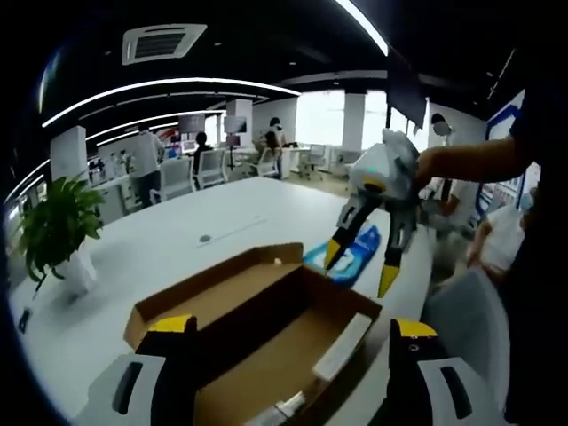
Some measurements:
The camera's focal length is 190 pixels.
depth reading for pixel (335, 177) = 460 cm
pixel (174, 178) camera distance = 179 cm
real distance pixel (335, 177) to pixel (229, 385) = 485 cm
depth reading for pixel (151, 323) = 24 cm
